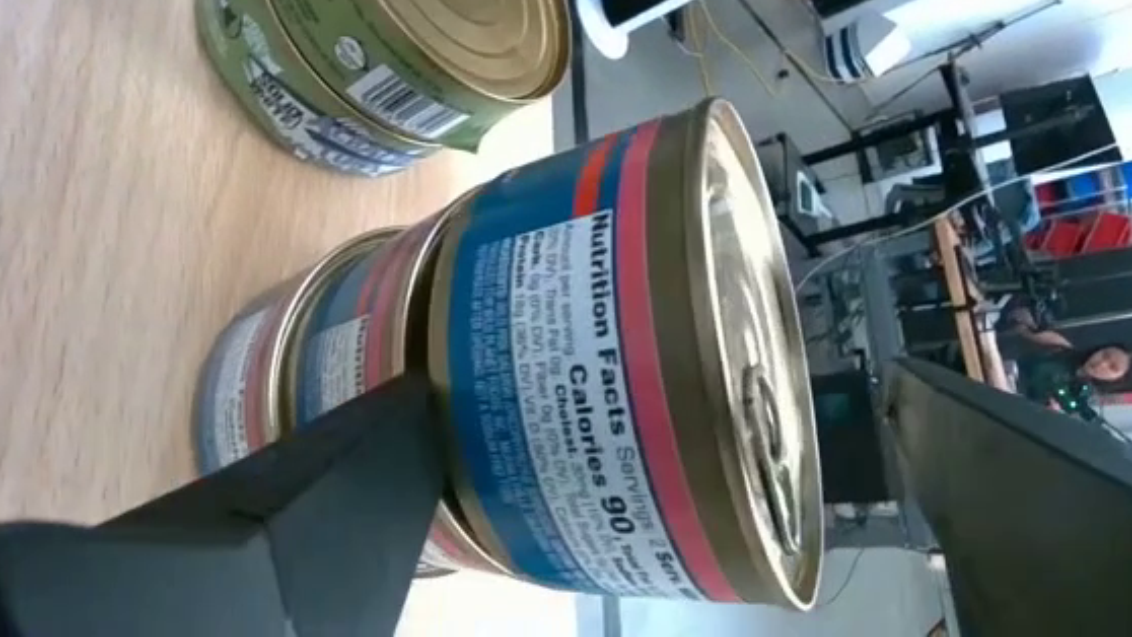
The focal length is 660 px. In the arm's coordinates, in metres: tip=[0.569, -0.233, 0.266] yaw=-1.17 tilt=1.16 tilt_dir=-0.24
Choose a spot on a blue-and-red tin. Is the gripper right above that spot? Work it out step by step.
Blue-and-red tin: pixel (625, 356)
Spot straight below the gripper: (681, 383)
Offset right in the image ≈ -0.023 m
Offset up in the image ≈ -0.003 m
Image right, in the arm's axes = (cos(yaw), sin(yaw)) = (cos(-1.17), sin(-1.17)) = (0.390, -0.921)
Image up, in the arm's axes = (-sin(yaw), cos(yaw)) = (0.921, 0.390)
Move = offset right · image right + offset up · image up = -0.023 · (0.390, -0.921) + (-0.003) · (0.921, 0.390) = (-0.012, 0.020) m
Target = tip + move = (0.569, -0.233) + (-0.012, 0.020) = (0.557, -0.213) m
Length of the move = √((-0.012)² + 0.020²) = 0.023 m
Lined up (within 0.02 m)? 0.023 ≥ 0.02, so no
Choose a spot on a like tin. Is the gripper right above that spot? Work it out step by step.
Like tin: pixel (301, 384)
Spot straight below the gripper: (681, 383)
Offset right in the image ≈ -0.026 m
Offset up in the image ≈ 0.006 m
Image right, in the arm's axes = (cos(yaw), sin(yaw)) = (cos(-1.17), sin(-1.17)) = (0.390, -0.921)
Image up, in the arm's axes = (-sin(yaw), cos(yaw)) = (0.921, 0.390)
Move = offset right · image right + offset up · image up = -0.026 · (0.390, -0.921) + 0.006 · (0.921, 0.390) = (-0.005, 0.026) m
Target = tip + move = (0.569, -0.233) + (-0.005, 0.026) = (0.564, -0.207) m
Length of the move = √((-0.005)² + 0.026²) = 0.026 m
Lined up (within 0.02 m)? 0.026 ≥ 0.02, so no
